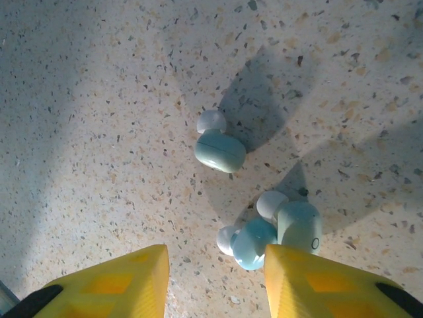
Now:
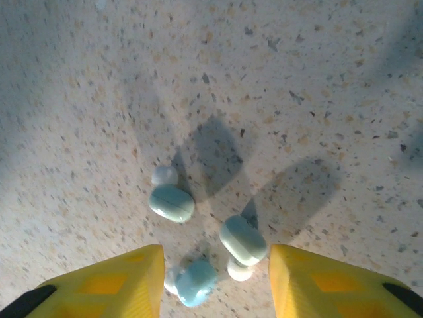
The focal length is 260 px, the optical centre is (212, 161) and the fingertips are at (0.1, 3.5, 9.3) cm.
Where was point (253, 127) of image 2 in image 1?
[314, 51]
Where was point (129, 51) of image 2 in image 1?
out of view
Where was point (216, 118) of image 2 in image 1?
[267, 49]
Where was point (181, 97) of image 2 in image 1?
[225, 33]
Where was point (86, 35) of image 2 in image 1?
out of view
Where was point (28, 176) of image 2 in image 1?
[80, 145]
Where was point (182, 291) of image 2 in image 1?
[238, 253]
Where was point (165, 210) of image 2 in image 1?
[213, 159]
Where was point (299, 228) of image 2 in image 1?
[380, 171]
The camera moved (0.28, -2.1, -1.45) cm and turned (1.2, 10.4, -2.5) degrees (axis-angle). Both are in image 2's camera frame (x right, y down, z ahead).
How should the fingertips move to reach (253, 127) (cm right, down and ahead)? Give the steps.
In image 1: (314, 51)
Lens distortion: small
Corrected for the turn = (314, 51) rotated by (-1.2, -10.4, 2.5) degrees = (266, 66)
Shift in y = 66 − 127 = -61 px
Pixels from centre = 66 − 161 = -95 px
Depth = (focal length × move down − pixels from centre × move ahead) / shift = (260 × (-2.1) − (-95) × (-1.45)) / (-61) = (-546 − 137.75) / (-61) = -683.75 / (-61) = 11.2 cm
Right of the camera = (x − centre x) × depth / focal length = (253 − 212) × 11.2 / 260 = 1.8 cm
Down from the camera = (y − centre y) × depth / focal length = (127 − 161) × 11.2 / 260 = -1.5 cm
Offset = (right, down, depth) − fingertips = (1.8, -1.5, 11.2) − (0.1, 3.5, 9.3) = (1.7, -5.0, 1.9) cm
Is that point where the fingertips would close? no
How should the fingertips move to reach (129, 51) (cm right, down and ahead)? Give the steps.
In image 1: out of view, so can't triangulate
Estimated depth ≈ 12.9 cm
Right of the camera = (x − centre x) × depth / focal length = (129 − 212) × 12.9 / 260 = -4.1 cm
Down from the camera = (y − centre y) × depth / focal length = (51 − 161) × 12.9 / 260 = -5.5 cm
Offset = (right, down, depth) − fingertips = (-4.1, -5.5, 12.9) − (0.1, 3.5, 9.3) = (-4.2, -9.0, 3.6) cm
Is that point where the fingertips would close? no
